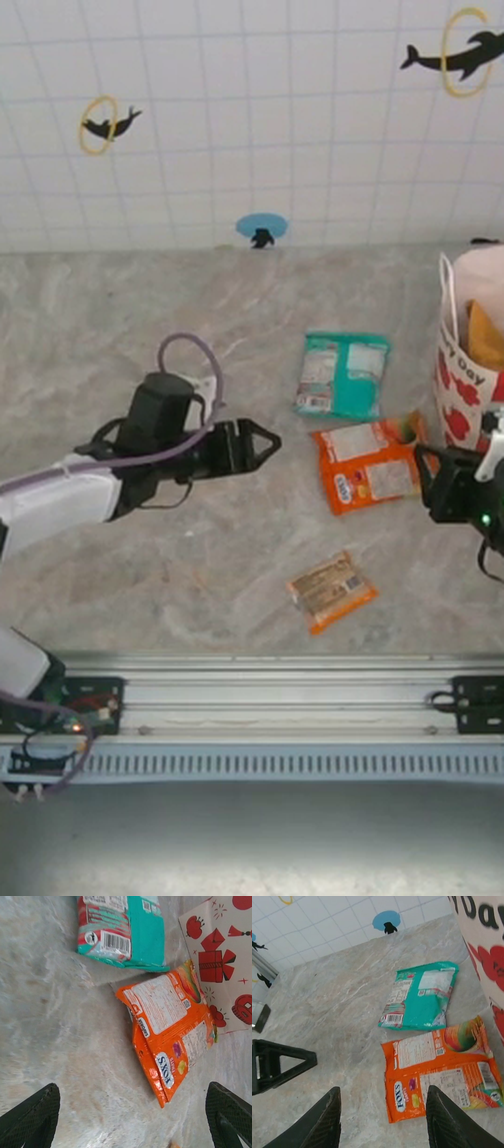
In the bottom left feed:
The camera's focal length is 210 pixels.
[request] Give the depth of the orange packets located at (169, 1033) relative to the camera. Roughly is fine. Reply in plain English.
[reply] Roughly 23 centimetres.
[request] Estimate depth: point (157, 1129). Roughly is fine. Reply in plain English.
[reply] It's roughly 23 centimetres from the lens.
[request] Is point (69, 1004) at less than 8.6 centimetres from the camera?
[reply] No
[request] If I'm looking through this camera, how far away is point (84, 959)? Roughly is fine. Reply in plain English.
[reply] Estimated at 21 centimetres.
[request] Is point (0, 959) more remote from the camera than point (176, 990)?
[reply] No
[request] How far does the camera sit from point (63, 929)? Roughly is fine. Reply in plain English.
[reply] 20 centimetres.
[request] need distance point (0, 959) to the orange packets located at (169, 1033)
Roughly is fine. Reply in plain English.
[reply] About 17 centimetres, straight-line.
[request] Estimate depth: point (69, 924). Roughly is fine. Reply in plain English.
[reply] The depth is 20 centimetres.
